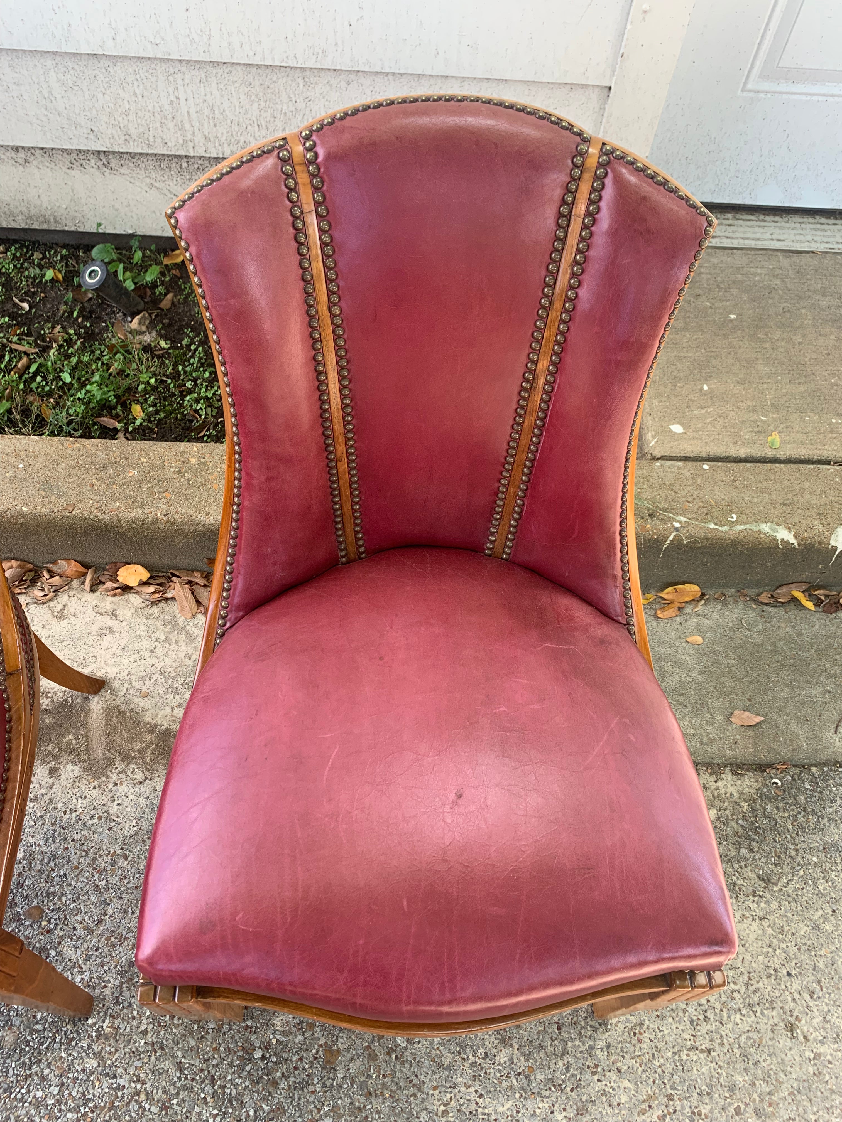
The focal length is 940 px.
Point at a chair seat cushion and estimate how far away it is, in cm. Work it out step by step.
Position in the image: (429, 803)
Endpoints: (164, 803), (703, 803)
Apparent size = 703 − 164 = 539 px
Physical size ≈ 45.5 cm
Distance = focal length × physical size ÷ apparent size = 940 × 45.5 ÷ 539 = 79.4 cm
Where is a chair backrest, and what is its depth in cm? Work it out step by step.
Position in the image: (432, 338)
Endpoints: (208, 652), (607, 145)
Apparent size = √((607 − 208)² + (652 − 145)²) = 645 px
Physical size ≈ 56.1 cm
Distance = focal length × physical size ÷ apparent size = 940 × 56.1 ÷ 645 = 81.8 cm
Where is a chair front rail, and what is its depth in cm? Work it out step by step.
Position in the image: (600, 998)
Endpoints: (142, 1006), (725, 984)
Apparent size = √((725 − 142)² + (1006 − 984)²) = 583 px
Physical size ≈ 49.8 cm
Distance = focal length × physical size ÷ apparent size = 940 × 49.8 ÷ 583 = 80.3 cm
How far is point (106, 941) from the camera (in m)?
1.083
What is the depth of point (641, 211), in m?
0.769
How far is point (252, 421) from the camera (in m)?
0.838
